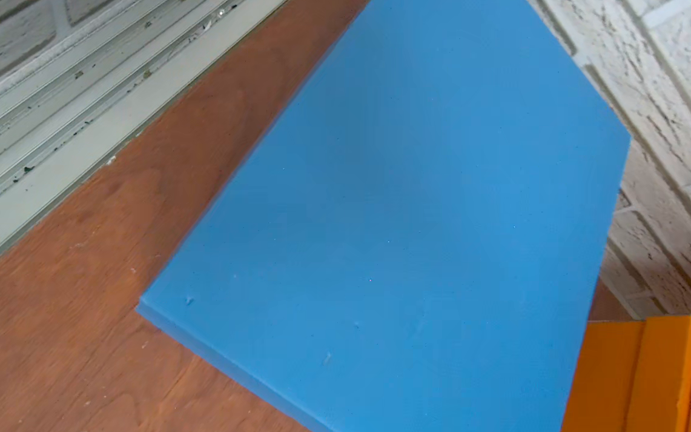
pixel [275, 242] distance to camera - 0.201 meters
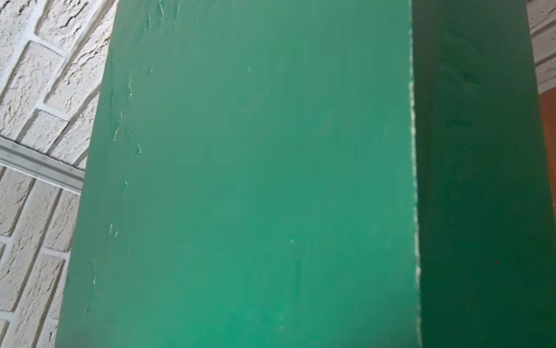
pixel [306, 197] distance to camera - 0.102 meters
